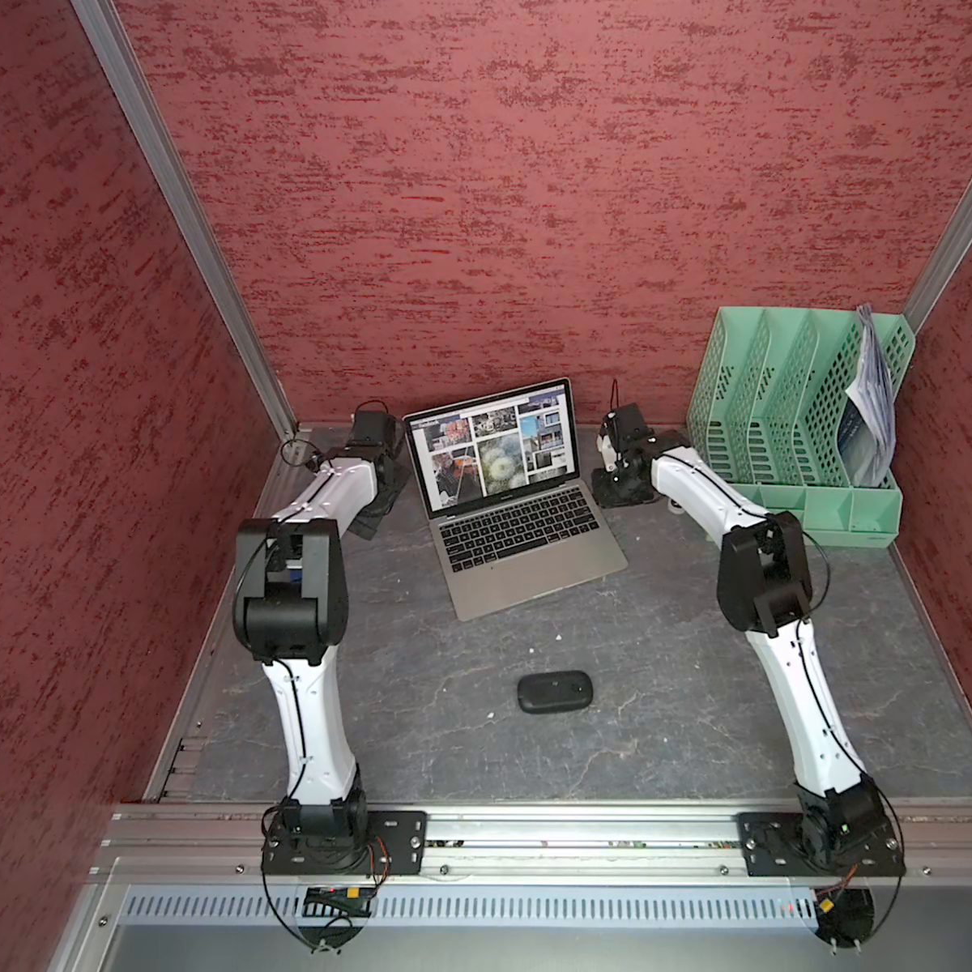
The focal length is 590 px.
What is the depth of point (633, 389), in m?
1.198
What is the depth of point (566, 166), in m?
0.860
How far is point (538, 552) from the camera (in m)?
1.036
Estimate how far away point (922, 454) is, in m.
1.040
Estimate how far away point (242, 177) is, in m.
0.874
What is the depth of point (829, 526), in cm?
105.3
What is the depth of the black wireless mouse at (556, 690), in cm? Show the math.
Edge pixels: (518, 690), (594, 690)
True span: about 11.3 cm
Span in the image = 594 - 518 = 76 px
Depth = focal length * true span / span in the image = 590 * 11.3 / 76 = 87.7 cm
